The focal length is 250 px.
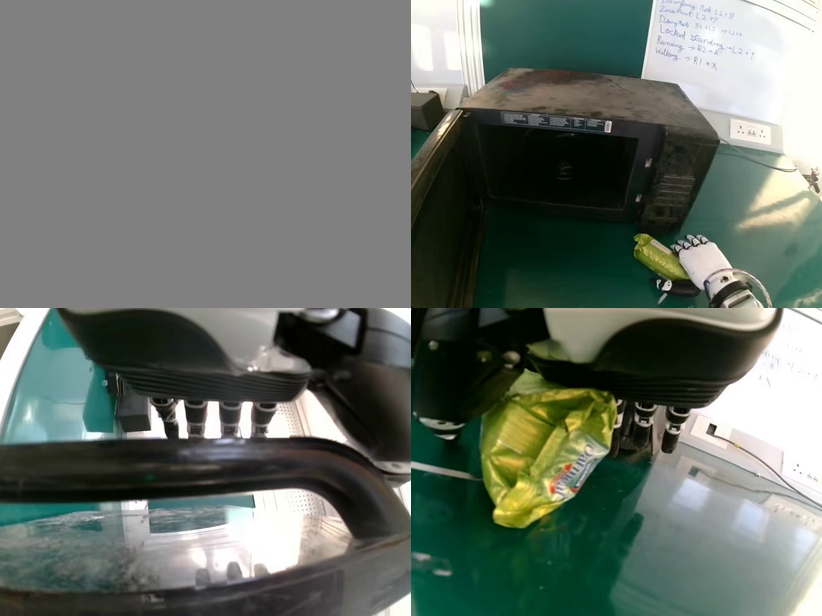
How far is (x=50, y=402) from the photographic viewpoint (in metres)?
0.285

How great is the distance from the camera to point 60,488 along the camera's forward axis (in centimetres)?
6.1

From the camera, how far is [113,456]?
0.062 m

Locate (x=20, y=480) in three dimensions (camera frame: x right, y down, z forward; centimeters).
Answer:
(-5.2, 0.7, 5.7)

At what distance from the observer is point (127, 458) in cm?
6.3

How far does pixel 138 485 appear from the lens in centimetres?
6.5

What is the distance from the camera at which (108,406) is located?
0.623 meters

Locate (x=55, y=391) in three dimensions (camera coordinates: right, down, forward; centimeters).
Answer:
(-21.4, -8.7, 30.5)

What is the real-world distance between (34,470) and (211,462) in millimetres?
48

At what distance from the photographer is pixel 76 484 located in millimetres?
61

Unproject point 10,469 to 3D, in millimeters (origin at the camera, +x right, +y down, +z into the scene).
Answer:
(-55, 4, 56)

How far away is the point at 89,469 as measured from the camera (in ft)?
0.200

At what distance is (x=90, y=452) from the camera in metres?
0.061
